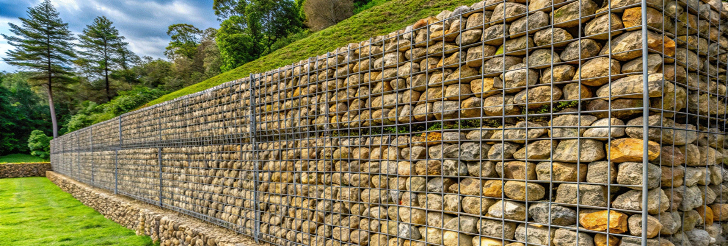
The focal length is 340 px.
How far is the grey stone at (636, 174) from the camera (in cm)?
188.0
